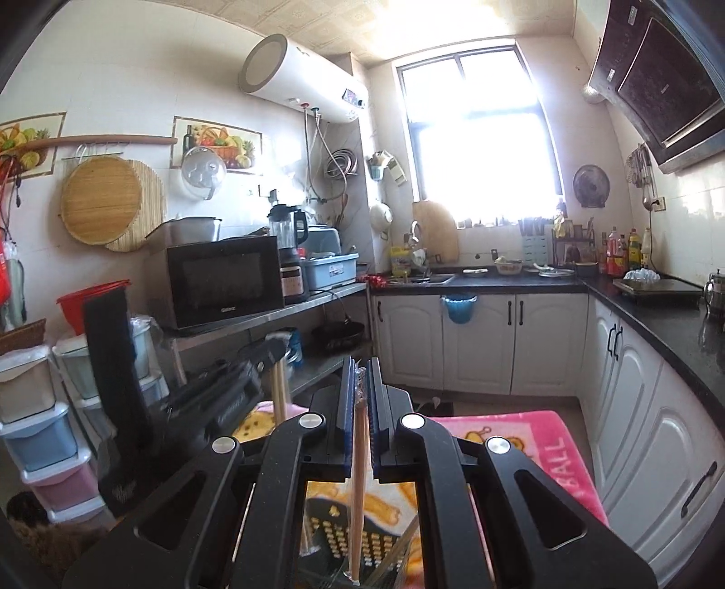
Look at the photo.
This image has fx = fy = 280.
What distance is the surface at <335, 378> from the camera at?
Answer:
57.5 in, roughly.
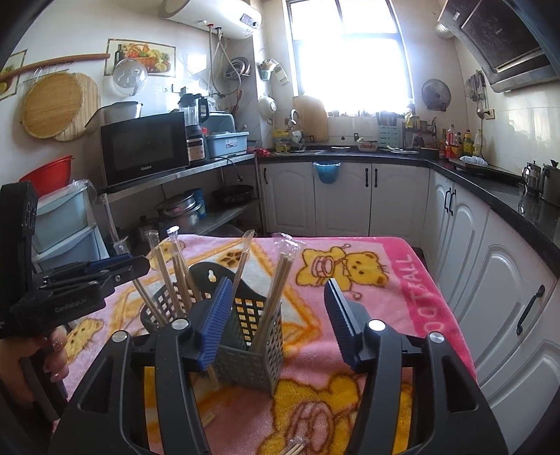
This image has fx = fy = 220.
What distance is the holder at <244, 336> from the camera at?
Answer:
11.2 in, roughly.
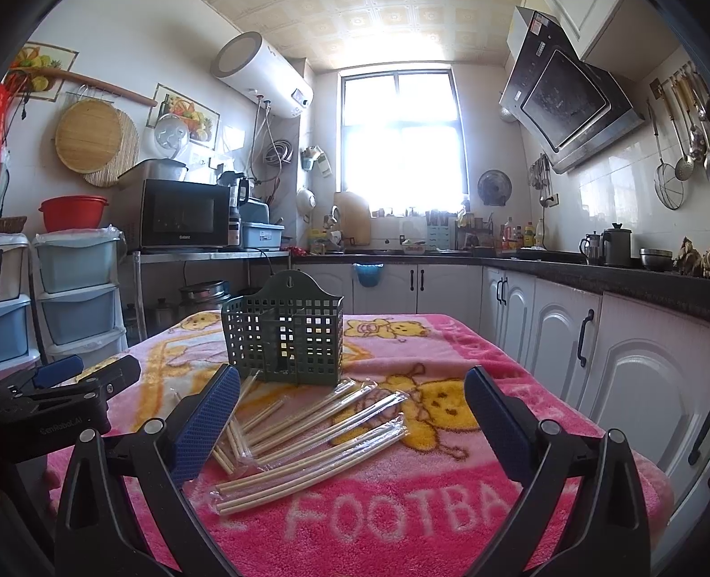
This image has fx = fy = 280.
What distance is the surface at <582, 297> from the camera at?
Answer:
18.2 in, roughly.
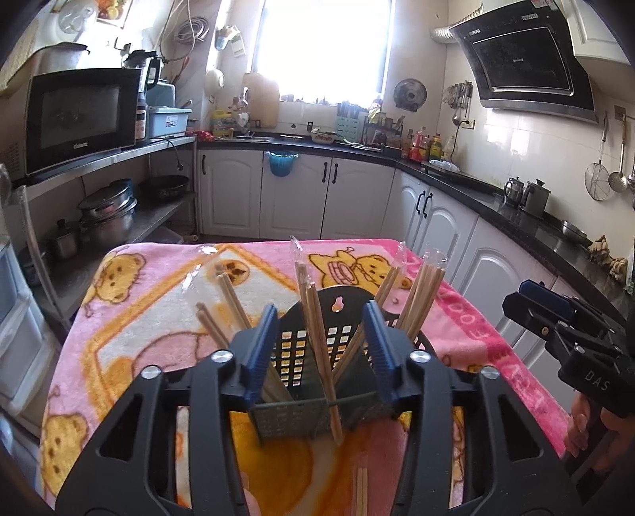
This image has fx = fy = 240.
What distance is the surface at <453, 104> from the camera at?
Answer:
58.4 in, roughly.
